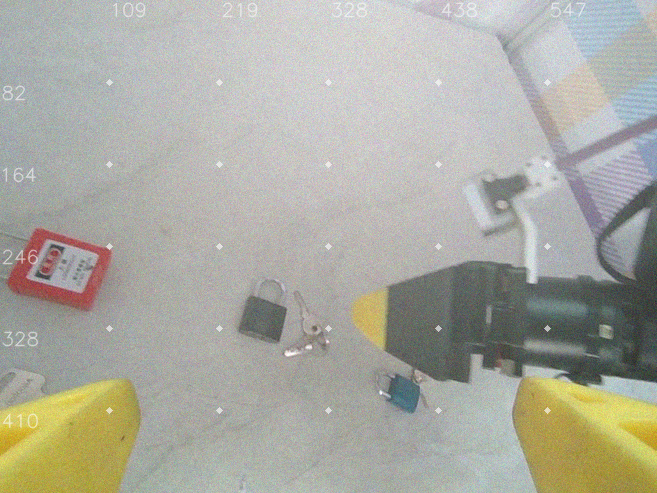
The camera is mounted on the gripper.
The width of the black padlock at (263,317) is 3.2 cm.
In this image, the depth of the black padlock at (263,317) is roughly 30.1 cm.
